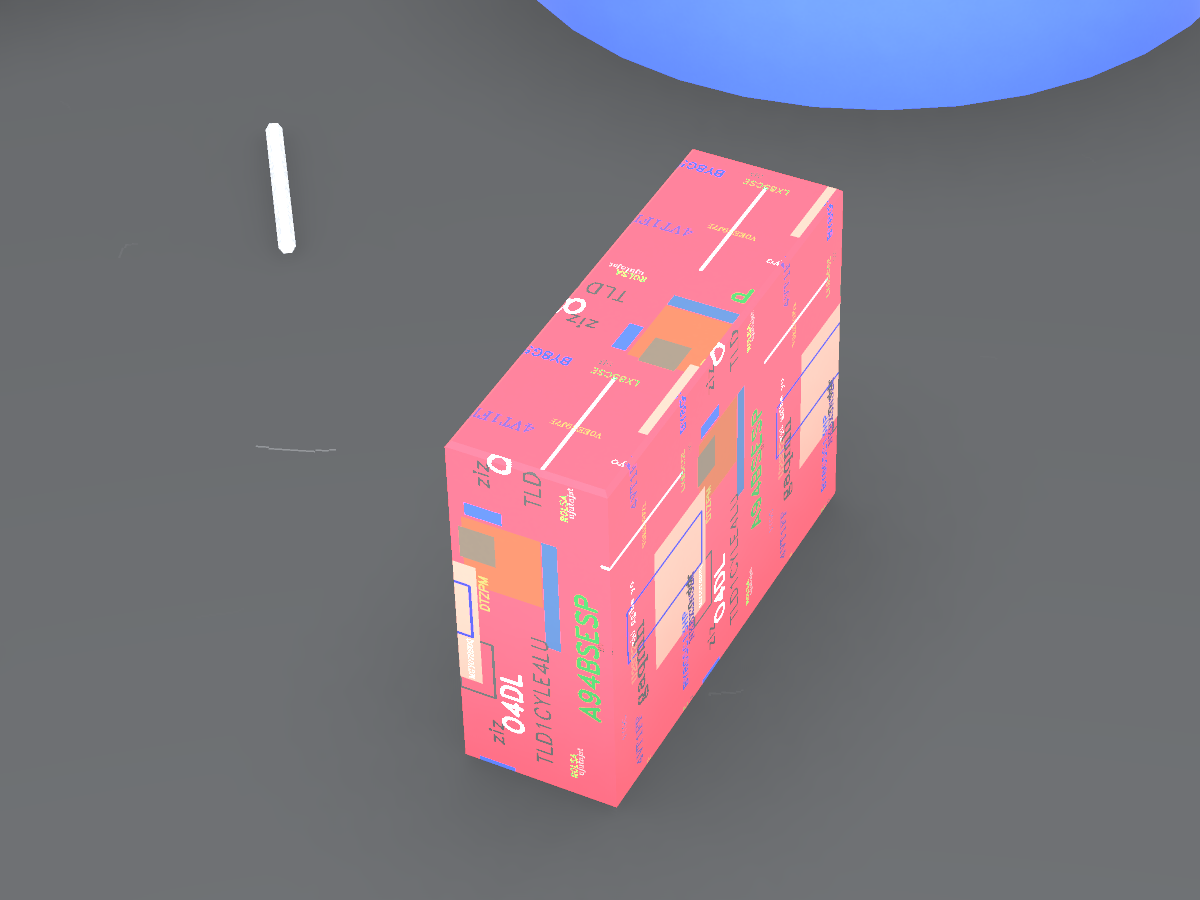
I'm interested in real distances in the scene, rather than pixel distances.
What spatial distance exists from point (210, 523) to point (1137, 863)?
172 millimetres

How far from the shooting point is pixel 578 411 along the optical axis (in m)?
0.52

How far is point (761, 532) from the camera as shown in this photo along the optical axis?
575 millimetres

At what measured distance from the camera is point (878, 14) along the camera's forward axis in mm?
679

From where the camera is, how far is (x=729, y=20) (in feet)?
2.26

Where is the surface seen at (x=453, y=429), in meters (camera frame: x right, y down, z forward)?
(-0.026, -0.004, 0.622)

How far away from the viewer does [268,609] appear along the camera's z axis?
587 mm

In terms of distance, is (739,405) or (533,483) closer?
(533,483)

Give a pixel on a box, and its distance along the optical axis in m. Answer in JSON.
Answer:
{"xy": [646, 474], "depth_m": 0.519}

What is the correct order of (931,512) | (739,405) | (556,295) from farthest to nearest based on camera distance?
(556,295), (931,512), (739,405)

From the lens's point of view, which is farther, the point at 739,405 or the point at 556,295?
the point at 556,295

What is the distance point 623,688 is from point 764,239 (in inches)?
2.96

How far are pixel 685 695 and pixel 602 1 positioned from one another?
19.3 cm

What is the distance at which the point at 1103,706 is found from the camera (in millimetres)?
565

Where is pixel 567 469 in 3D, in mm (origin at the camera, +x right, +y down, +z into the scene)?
(-5, 3, 511)

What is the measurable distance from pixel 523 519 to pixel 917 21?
0.20 metres

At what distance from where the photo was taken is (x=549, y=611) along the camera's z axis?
0.53m

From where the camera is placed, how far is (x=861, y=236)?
0.66 meters
